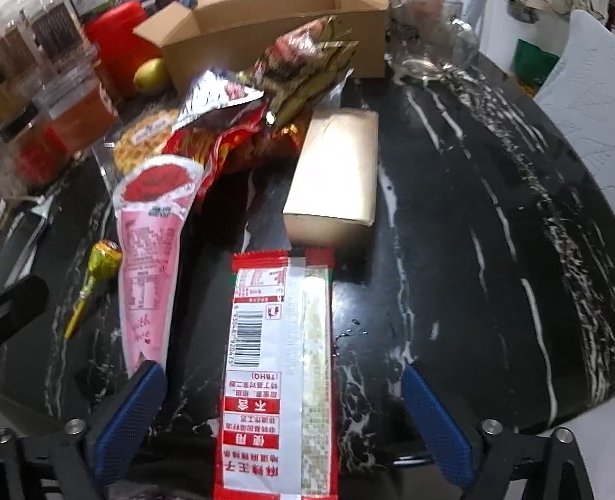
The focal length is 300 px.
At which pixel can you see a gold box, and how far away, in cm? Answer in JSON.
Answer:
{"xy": [338, 180], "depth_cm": 15.4}

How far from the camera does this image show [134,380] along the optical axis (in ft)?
0.274

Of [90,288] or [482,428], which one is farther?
[90,288]

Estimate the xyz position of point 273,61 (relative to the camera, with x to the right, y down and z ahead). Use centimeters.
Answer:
(-2.1, -13.4, 17.7)

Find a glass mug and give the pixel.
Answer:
[458,50]

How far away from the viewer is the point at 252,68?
204 mm

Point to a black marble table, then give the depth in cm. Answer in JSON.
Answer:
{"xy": [506, 218], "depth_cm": 18.0}

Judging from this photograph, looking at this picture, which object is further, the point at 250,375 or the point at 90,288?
the point at 90,288

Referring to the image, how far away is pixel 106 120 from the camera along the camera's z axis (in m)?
0.269

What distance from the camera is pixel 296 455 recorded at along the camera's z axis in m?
0.110

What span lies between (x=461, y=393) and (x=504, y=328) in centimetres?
4.8

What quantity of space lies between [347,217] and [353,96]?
194mm

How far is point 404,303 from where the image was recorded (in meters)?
0.154

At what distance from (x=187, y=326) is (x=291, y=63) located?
0.600 ft

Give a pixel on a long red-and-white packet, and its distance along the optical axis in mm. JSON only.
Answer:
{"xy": [278, 381], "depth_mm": 128}

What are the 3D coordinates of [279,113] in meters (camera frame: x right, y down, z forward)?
(-0.018, -0.096, 0.191)

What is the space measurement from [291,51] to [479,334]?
8.31 inches

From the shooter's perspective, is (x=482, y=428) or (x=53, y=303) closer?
(x=482, y=428)

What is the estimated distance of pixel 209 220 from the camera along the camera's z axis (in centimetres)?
19.8

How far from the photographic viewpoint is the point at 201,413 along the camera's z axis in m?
0.130

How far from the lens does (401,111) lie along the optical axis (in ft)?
0.831
